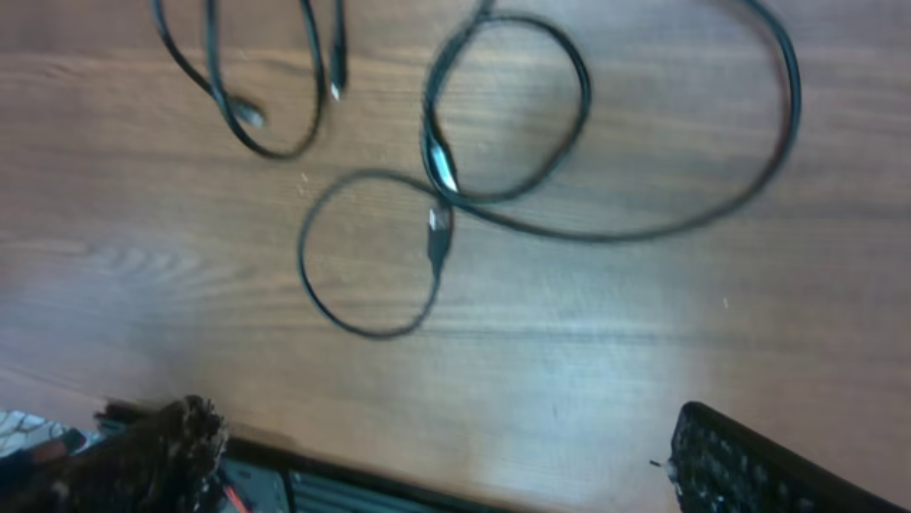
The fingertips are 0.209 m off the work surface.
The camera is 0.278 m above the work surface.
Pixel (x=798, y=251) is 0.000 m above the work surface.
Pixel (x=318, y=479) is 0.018 m above the work surface.
